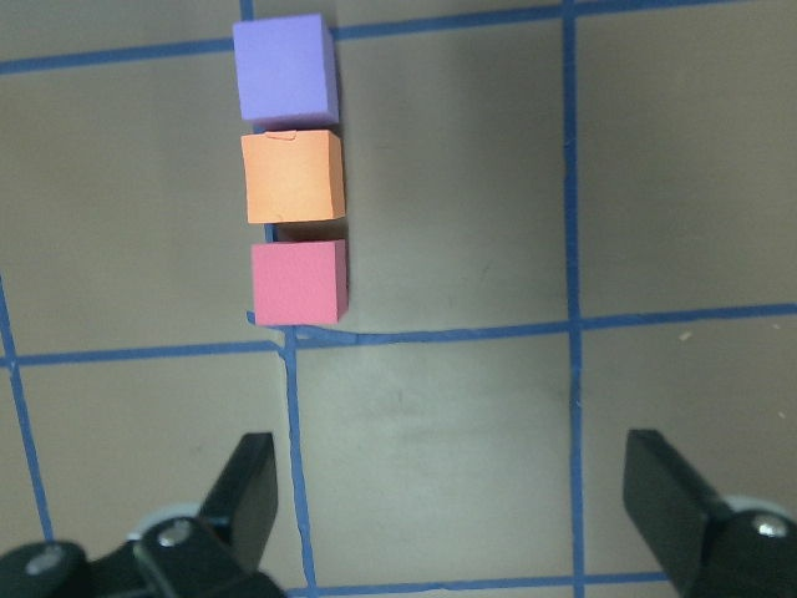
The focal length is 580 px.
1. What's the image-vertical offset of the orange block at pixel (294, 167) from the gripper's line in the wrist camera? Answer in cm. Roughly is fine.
Up by 8 cm
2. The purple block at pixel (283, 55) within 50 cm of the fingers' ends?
Yes
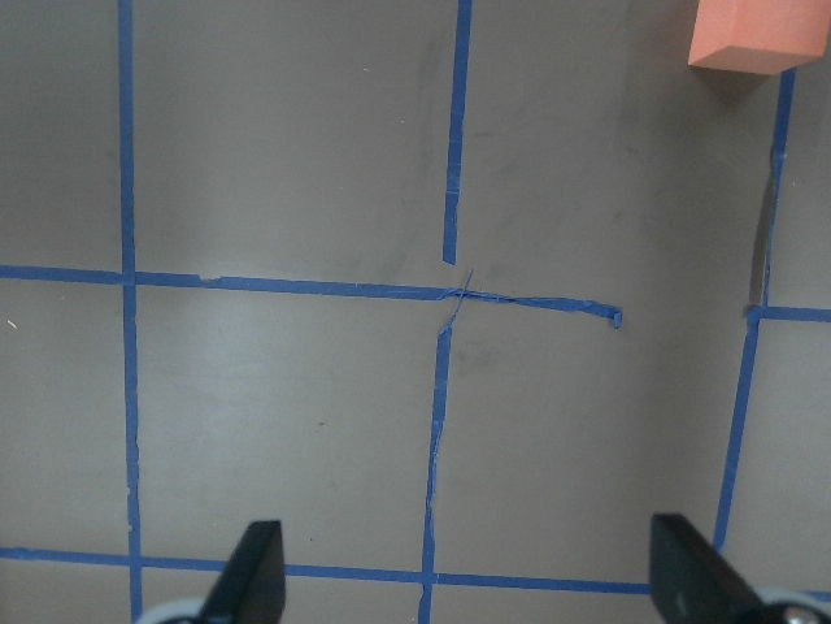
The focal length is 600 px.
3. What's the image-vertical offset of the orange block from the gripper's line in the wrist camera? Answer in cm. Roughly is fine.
Up by 21 cm
